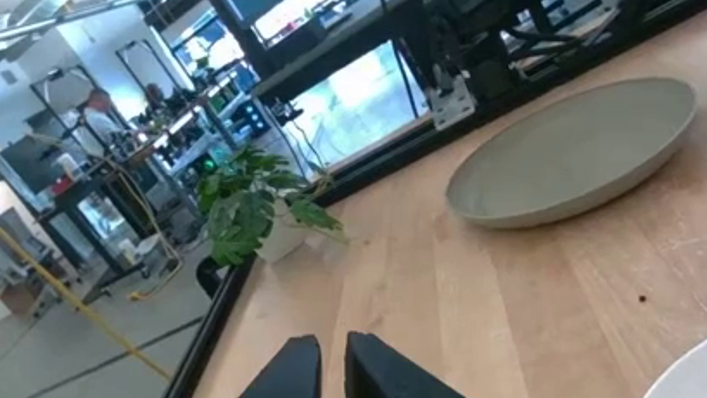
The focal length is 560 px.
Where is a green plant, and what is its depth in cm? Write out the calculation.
Pixel: (253, 186)
Endpoints: (207, 216), (308, 185)
Span in the image = √((308 - 207)² + (216 - 185)²) = 106 px
True span ≈ 12.4 cm
Depth = focal length × true span / span in the image = 560 × 12.4 / 106 = 65.5 cm
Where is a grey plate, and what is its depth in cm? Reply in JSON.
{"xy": [590, 146], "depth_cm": 45.0}
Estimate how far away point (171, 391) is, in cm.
52.0
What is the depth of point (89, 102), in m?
3.890
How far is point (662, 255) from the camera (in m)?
0.316
